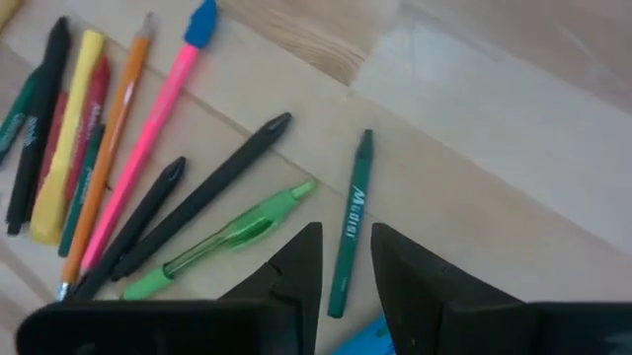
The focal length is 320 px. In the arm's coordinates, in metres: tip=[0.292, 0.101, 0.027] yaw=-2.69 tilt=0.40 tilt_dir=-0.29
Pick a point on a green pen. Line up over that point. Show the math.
Green pen: pixel (358, 188)
Where the gripper would land: (366, 213)
Gap right in the picture: about -0.004 m
Gap up in the picture: about 0.011 m
Picture right, in the arm's axes = (cos(yaw), sin(yaw)) = (cos(-2.69), sin(-2.69)) = (-0.900, -0.436)
Picture up, in the arm's axes = (-sin(yaw), cos(yaw)) = (0.436, -0.900)
Move = gap right * picture right + gap up * picture up = -0.004 * (-0.900, -0.436) + 0.011 * (0.436, -0.900) = (0.008, -0.008) m
New position = tip + move = (0.292, 0.101) + (0.008, -0.008) = (0.300, 0.093) m
Distance to move = sqrt(0.008^2 + (-0.008)^2) = 0.011 m
Lined up before moving (within 0.02 m)? 0.011 < 0.02, so yes
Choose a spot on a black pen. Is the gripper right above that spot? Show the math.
Black pen: pixel (264, 138)
Where the gripper would land: (366, 213)
Gap right in the picture: about -0.049 m
Gap up in the picture: about 0.034 m
Picture right, in the arm's axes = (cos(yaw), sin(yaw)) = (cos(-2.69), sin(-2.69)) = (-0.900, -0.436)
Picture up, in the arm's axes = (-sin(yaw), cos(yaw)) = (0.436, -0.900)
Move = gap right * picture right + gap up * picture up = -0.049 * (-0.900, -0.436) + 0.034 * (0.436, -0.900) = (0.059, -0.009) m
New position = tip + move = (0.292, 0.101) + (0.059, -0.009) = (0.351, 0.092) m
Distance to move = sqrt(0.059^2 + (-0.009)^2) = 0.060 m
Lined up (within 0.02 m)? 0.060 >= 0.02, so no
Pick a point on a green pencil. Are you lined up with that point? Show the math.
Green pencil: pixel (77, 201)
Where the gripper would land: (366, 213)
Gap right in the picture: about -0.173 m
Gap up in the picture: about -0.004 m
Picture right, in the arm's axes = (cos(yaw), sin(yaw)) = (cos(-2.69), sin(-2.69)) = (-0.900, -0.436)
Picture up, in the arm's axes = (-sin(yaw), cos(yaw)) = (0.436, -0.900)
Move = gap right * picture right + gap up * picture up = -0.173 * (-0.900, -0.436) + (-0.004) * (0.436, -0.900) = (0.154, 0.079) m
New position = tip + move = (0.292, 0.101) + (0.154, 0.079) = (0.446, 0.180) m
Distance to move = sqrt(0.154^2 + 0.079^2) = 0.173 m
Lined up (within 0.02 m)? 0.173 >= 0.02, so no
